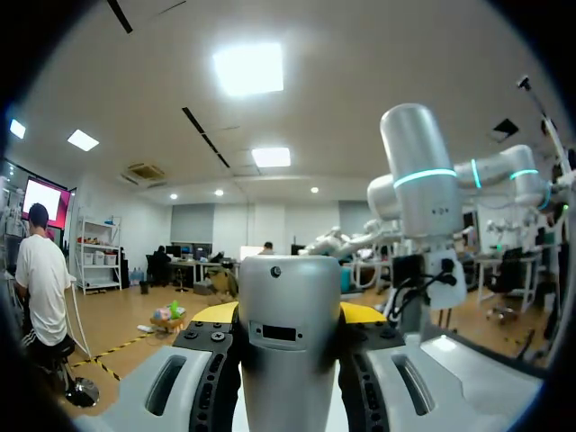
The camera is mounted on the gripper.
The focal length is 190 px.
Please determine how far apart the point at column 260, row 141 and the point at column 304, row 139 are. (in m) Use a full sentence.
The 3D distance between the point at column 260, row 141 and the point at column 304, row 139 comes to 0.65 m.

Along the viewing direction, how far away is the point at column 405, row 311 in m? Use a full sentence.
In this image, the depth of the point at column 405, row 311 is roughly 0.20 m.

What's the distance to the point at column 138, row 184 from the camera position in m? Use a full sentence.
The distance between the camera and the point at column 138, row 184 comes out to 3.49 m.

